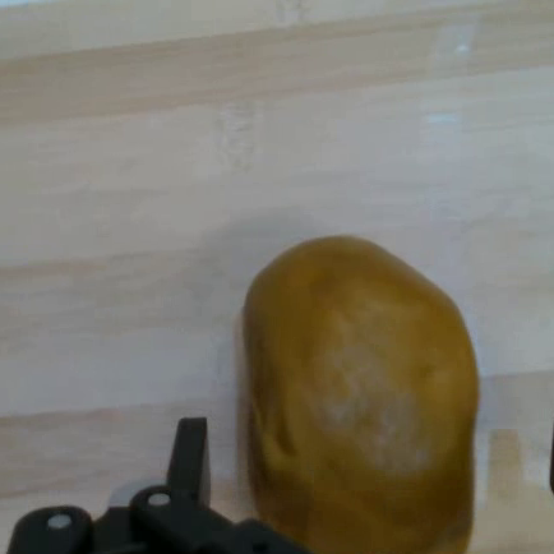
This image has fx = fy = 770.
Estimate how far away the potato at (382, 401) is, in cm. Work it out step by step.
Real span ≈ 5.8 cm
Opposite edges: (245, 401), (479, 401)
Apparent span = 479 − 245 = 234 px
Depth = focal length × real span ÷ apparent span = 770 × 5.8 ÷ 234 = 19.1 cm
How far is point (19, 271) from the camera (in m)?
0.250
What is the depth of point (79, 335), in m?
0.244
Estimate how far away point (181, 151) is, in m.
0.254
